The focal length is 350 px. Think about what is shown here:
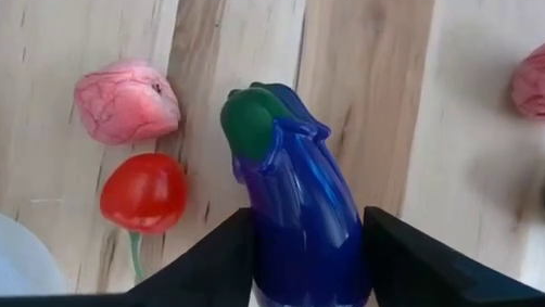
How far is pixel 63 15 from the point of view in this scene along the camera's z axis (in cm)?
12.7

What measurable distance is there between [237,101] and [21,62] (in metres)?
0.085

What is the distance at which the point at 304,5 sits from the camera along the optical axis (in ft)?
0.404

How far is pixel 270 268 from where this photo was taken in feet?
0.303

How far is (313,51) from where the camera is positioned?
12.3 cm

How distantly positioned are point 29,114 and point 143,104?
5.2cm

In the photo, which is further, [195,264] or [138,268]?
[138,268]

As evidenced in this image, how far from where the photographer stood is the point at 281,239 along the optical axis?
9.1 centimetres

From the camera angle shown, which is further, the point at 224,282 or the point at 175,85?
the point at 175,85

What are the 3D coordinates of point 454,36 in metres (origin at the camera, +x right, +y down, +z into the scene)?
(0.063, -0.040, 0.121)

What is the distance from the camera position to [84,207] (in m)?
0.124

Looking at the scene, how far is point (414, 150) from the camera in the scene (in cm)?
12.0

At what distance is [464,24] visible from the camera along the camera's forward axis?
0.121 meters

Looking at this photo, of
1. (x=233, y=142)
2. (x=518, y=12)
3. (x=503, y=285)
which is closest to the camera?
(x=503, y=285)

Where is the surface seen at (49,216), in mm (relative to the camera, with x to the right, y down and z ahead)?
(-78, 22, 124)

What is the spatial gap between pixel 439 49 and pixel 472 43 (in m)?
0.012

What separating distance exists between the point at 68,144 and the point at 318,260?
0.095 metres

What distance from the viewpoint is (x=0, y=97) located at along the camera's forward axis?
12.6cm

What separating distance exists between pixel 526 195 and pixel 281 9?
0.346ft

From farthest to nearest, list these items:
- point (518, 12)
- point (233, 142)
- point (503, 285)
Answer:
point (518, 12)
point (233, 142)
point (503, 285)

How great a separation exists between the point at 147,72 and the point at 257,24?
0.137 ft

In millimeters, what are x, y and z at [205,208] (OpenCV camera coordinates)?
(-23, 19, 122)

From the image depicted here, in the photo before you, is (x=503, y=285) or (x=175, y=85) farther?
(x=175, y=85)
